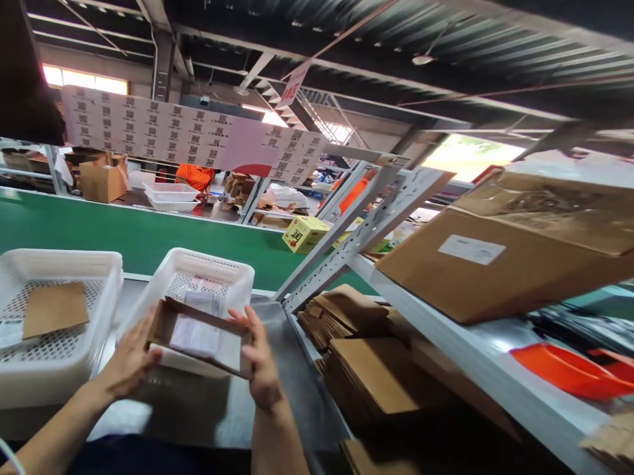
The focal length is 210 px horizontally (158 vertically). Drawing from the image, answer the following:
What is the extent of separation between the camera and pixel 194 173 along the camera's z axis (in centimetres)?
173.1

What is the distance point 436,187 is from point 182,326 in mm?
830

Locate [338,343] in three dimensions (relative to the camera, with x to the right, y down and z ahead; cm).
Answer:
(5.4, 40.8, 72.9)

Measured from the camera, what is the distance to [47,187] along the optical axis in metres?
0.899

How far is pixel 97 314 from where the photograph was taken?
0.945ft

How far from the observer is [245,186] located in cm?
223.7

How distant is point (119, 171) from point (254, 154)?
1421mm

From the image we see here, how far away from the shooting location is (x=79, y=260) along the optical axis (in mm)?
388

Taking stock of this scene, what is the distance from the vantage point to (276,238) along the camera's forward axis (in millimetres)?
1628

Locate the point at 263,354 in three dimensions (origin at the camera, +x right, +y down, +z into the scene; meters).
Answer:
(-0.064, 0.206, 0.284)

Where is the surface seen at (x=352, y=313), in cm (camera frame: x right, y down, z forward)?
(10.7, 35.3, 89.6)

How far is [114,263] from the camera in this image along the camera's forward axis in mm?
434

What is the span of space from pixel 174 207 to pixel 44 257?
118.3cm

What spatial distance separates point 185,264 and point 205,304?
0.659 feet

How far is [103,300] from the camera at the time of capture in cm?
32.2

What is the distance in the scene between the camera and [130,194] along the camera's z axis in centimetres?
178.9

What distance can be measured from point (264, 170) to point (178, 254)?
46.4 cm
